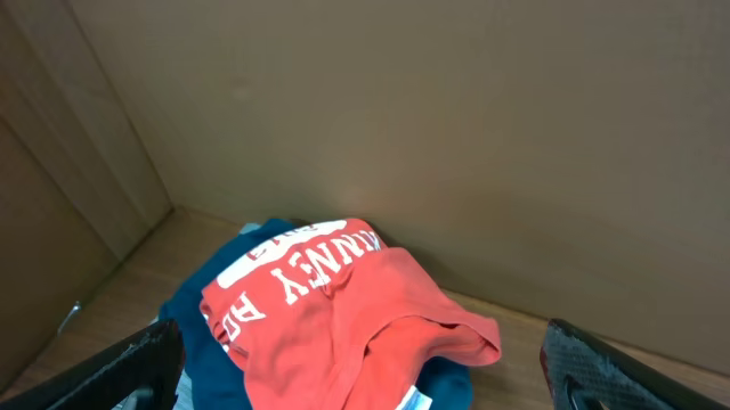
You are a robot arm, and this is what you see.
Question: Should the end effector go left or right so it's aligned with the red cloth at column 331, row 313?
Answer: left

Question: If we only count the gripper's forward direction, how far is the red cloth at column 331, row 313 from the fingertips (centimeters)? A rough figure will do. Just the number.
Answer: 18

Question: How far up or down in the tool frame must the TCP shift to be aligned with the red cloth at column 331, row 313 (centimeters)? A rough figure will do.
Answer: down: 15

